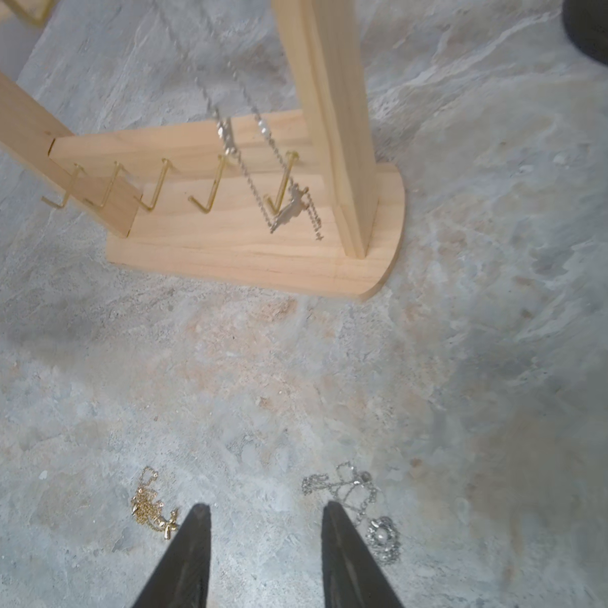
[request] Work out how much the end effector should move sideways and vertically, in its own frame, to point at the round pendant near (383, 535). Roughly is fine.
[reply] 6 centimeters right, then 9 centimeters down.
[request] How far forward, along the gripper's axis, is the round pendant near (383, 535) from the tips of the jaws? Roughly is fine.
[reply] Around 5 centimeters.
